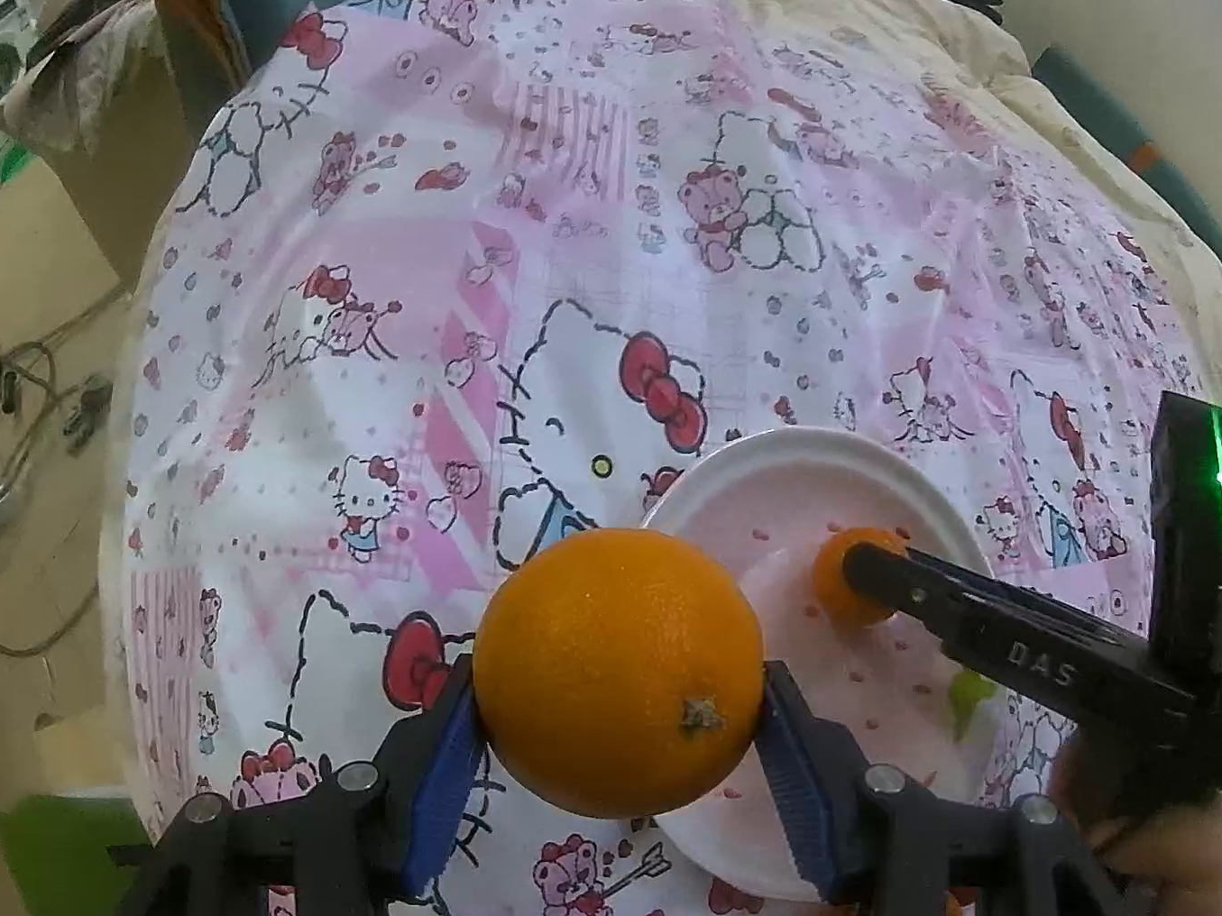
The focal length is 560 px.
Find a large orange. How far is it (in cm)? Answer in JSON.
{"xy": [616, 672], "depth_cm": 9.1}
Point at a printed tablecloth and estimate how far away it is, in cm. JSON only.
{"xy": [525, 266], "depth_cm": 23.5}
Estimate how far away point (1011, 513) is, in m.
0.265
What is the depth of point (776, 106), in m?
0.349
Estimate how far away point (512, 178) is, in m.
0.246
